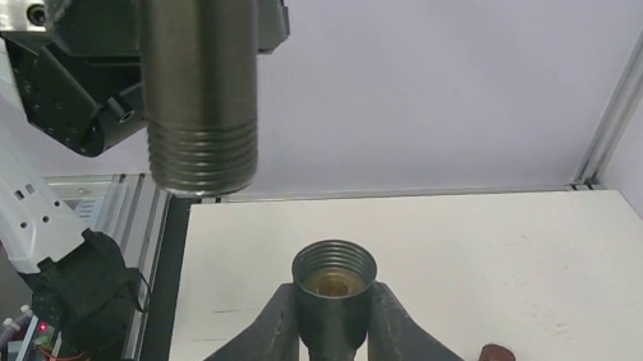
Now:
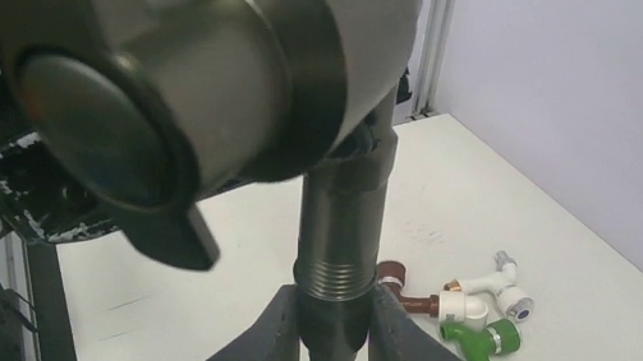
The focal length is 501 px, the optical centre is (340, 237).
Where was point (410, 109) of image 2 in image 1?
[574, 176]
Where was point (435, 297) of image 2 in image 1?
out of view
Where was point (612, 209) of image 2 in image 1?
out of view
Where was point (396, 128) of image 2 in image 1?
[552, 194]
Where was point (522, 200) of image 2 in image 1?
out of view
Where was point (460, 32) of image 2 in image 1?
out of view
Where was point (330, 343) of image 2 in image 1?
moved
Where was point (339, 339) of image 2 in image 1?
moved
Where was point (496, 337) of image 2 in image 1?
out of view
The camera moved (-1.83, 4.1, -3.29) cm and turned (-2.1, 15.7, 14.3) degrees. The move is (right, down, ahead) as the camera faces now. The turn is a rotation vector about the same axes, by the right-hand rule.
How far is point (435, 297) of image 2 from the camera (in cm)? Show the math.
Match in image 1: out of view, so can't triangulate
Depth ≈ 58.0 cm
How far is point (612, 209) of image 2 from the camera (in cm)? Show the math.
Match in image 1: out of view, so can't triangulate
Depth ≈ 69.3 cm
